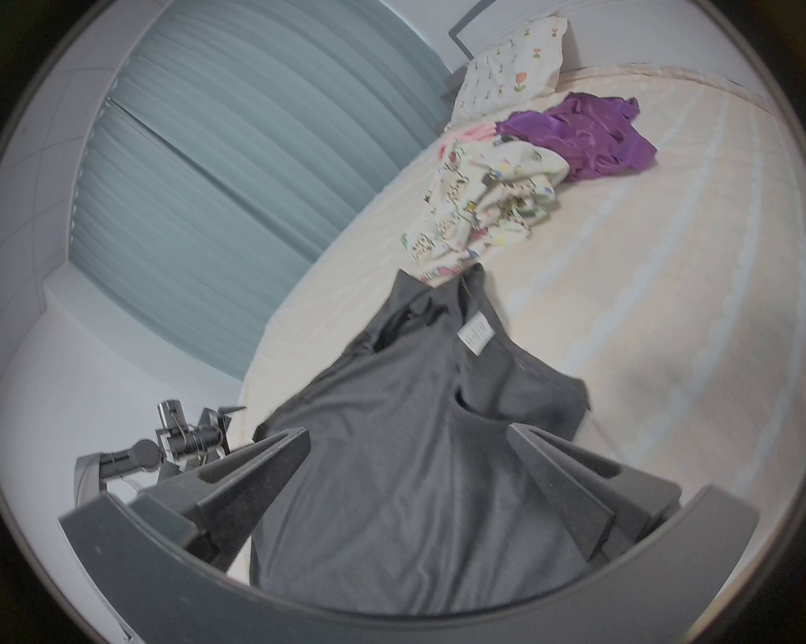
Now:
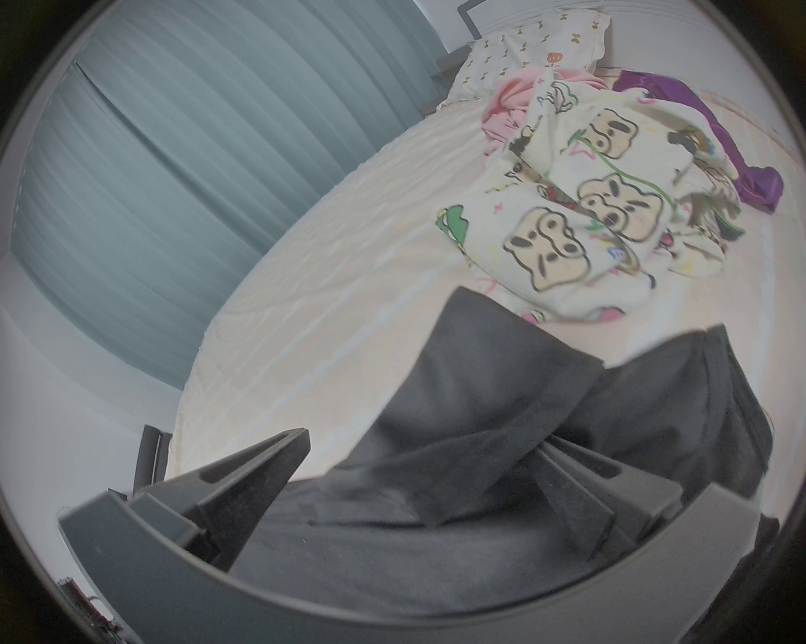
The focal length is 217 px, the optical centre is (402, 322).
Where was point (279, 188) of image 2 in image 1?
[322, 209]
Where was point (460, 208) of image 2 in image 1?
[405, 235]
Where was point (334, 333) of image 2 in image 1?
[357, 301]
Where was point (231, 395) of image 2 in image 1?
[295, 350]
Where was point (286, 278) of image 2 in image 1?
[332, 278]
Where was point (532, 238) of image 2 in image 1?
[416, 246]
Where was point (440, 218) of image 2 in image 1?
[401, 239]
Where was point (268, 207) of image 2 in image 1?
[314, 224]
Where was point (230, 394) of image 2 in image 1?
[294, 350]
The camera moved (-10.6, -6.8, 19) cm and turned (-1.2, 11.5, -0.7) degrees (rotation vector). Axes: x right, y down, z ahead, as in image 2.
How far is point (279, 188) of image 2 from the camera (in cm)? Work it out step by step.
Same point in image 1: (322, 209)
Lens distortion: too large to triangulate
Depth by eye: about 98.6 cm
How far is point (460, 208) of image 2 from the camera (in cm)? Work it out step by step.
Same point in image 1: (405, 235)
Lens distortion: too large to triangulate
Depth by eye: about 15.1 cm
